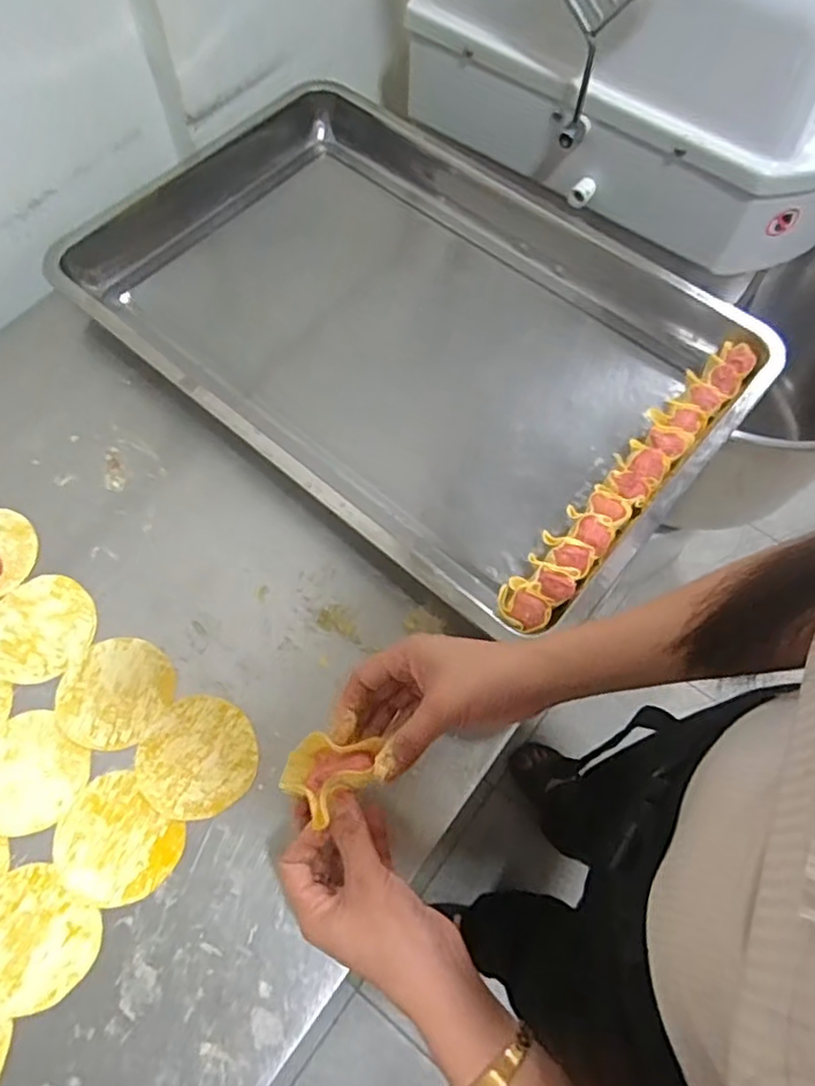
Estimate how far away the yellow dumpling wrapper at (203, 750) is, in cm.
48.0
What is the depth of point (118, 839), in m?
0.456
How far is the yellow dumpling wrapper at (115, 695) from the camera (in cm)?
49.9
